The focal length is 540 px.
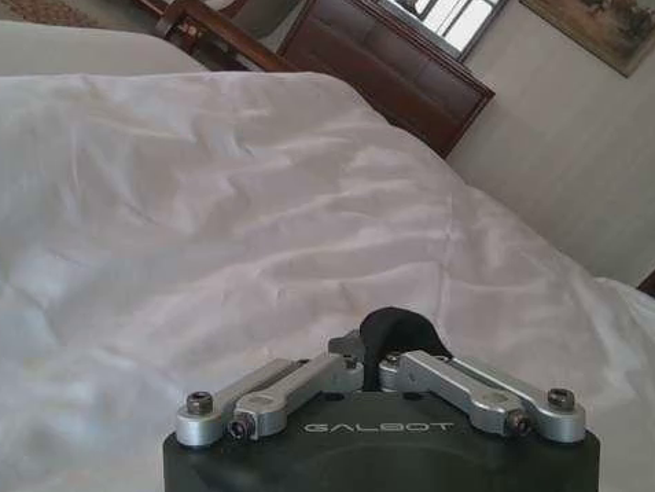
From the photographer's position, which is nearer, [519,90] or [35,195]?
[35,195]

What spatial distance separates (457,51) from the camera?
10.490ft

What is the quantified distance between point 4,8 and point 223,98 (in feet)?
6.555

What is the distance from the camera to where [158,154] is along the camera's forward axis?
0.500m

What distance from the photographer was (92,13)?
9.022 feet

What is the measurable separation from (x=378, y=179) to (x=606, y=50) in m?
2.789

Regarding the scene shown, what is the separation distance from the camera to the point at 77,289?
33.8cm

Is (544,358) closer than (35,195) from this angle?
No

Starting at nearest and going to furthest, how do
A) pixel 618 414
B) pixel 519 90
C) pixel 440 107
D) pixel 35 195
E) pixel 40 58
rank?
pixel 35 195, pixel 618 414, pixel 40 58, pixel 440 107, pixel 519 90

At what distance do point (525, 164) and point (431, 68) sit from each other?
946 millimetres

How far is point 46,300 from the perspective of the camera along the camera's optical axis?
31.7cm

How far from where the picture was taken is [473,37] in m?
3.156

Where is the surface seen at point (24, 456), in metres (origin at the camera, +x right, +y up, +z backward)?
(-0.133, -0.093, -0.242)

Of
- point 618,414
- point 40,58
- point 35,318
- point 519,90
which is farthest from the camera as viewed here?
point 519,90

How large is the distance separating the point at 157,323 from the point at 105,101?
0.869ft

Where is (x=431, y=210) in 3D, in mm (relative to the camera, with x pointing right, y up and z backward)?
(185, 63, -960)

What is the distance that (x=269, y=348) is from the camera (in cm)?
39.1

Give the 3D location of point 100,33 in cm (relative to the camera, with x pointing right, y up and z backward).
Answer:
(-54.9, 51.5, -129.1)

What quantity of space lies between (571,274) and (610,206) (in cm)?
229.3

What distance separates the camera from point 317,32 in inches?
114.70

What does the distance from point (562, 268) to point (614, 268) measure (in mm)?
2429

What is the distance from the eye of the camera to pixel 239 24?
2841 millimetres

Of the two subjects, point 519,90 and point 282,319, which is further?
point 519,90
